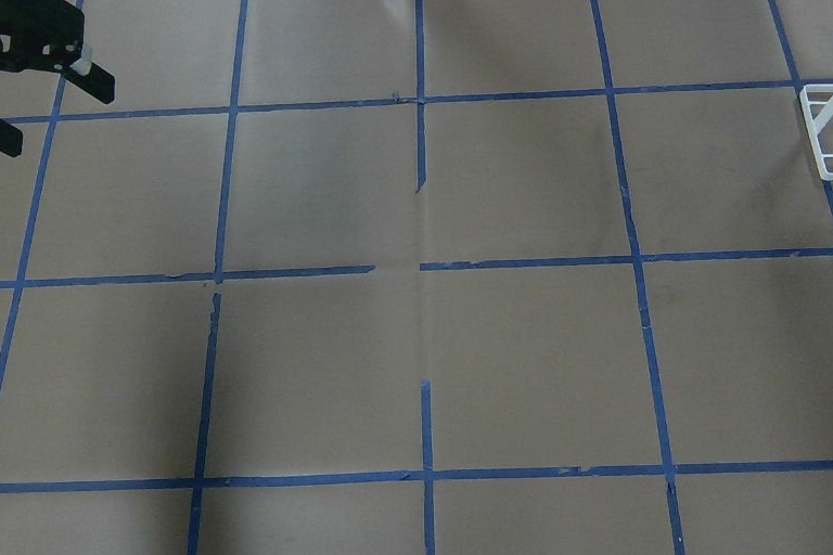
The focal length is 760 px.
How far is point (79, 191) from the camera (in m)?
0.951
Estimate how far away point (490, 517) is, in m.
0.767
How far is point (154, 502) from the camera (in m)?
0.791
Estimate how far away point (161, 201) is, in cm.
94.1
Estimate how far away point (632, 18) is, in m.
1.016
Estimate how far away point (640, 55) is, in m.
0.993
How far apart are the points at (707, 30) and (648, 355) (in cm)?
46.3
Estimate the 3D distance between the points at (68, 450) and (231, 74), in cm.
51.9
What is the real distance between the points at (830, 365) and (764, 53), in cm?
42.4
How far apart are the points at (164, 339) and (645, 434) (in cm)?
54.1
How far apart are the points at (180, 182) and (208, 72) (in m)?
0.175
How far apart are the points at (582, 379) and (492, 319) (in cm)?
11.8
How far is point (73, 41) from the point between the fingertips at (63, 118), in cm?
8.9
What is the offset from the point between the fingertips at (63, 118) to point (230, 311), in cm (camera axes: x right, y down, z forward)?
3.5, 14.9, 34.7
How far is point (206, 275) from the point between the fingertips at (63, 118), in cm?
38.6
